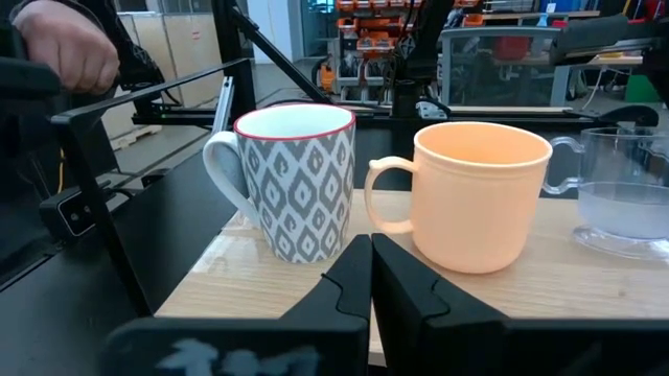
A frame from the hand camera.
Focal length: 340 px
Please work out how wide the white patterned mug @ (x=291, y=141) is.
10.7 cm
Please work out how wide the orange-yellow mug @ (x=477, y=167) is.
11.0 cm
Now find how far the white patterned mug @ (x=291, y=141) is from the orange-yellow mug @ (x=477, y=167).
10.8 cm
